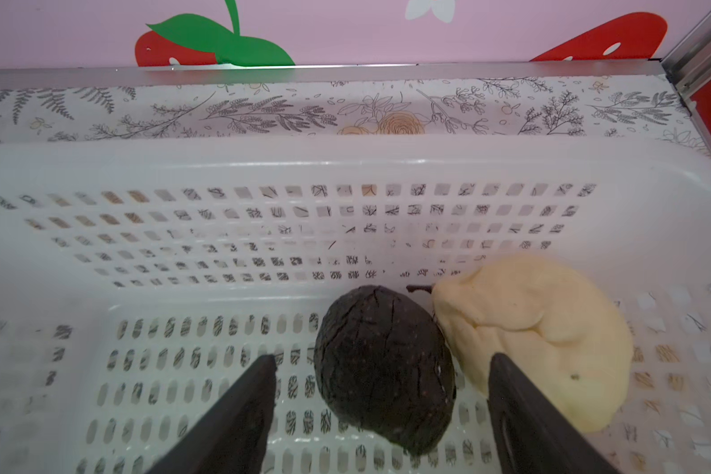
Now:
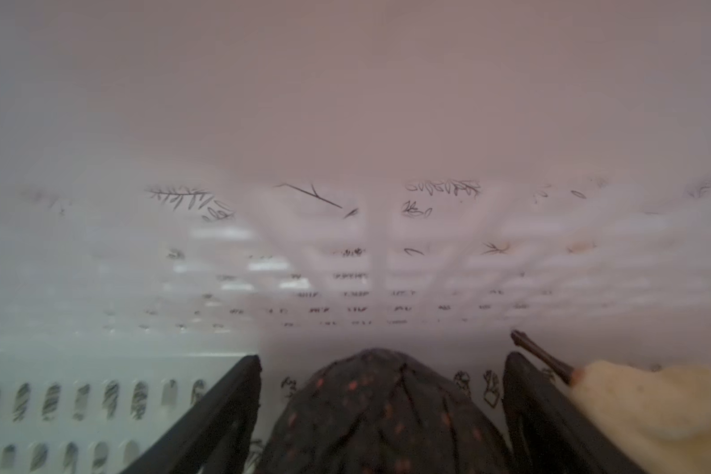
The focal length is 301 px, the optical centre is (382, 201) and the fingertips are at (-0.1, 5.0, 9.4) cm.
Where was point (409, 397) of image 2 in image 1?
[376, 299]
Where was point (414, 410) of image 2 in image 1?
[377, 303]
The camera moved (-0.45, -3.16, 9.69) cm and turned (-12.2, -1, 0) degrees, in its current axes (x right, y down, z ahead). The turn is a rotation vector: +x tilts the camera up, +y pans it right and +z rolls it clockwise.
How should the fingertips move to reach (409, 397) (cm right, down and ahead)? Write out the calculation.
In image 1: (376, 299)
Lens distortion: small
With the camera's turn undone = (376, 299) rotated by (12.2, 1, 0) degrees = (381, 232)
Shift in y = 232 - 397 = -165 px
Pixels from centre = 232 - 201 = 31 px
Depth = (focal length * move down - pixels from centre * move ahead) / shift = (301 * (-3.16) - 31 * 9.69) / (-165) = (-951.16 - 300.39) / (-165) = -1251.55 / (-165) = 7.6 cm
Right of the camera ≈ 0.7 cm
Down from the camera ≈ 4.6 cm
Offset = (right, down, depth) - fingertips = (0.7, 4.6, 7.6) - (-0.1, 5.0, 9.4) = (0.8, -0.4, -1.8) cm
Between the fingers? maybe
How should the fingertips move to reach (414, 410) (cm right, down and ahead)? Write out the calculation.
In image 1: (377, 303)
Lens distortion: small
With the camera's turn undone = (377, 303) rotated by (12.2, 1, 0) degrees = (382, 235)
Shift in y = 235 - 410 = -175 px
Pixels from centre = 235 - 201 = 34 px
Depth = (focal length * move down - pixels from centre * move ahead) / shift = (301 * (-3.16) - 34 * 9.69) / (-175) = (-951.16 - 329.46) / (-175) = -1280.62 / (-175) = 7.3 cm
Right of the camera ≈ 0.8 cm
Down from the camera ≈ 4.8 cm
Offset = (right, down, depth) - fingertips = (0.8, 4.8, 7.3) - (-0.1, 5.0, 9.4) = (0.9, -0.2, -2.1) cm
Between the fingers? maybe
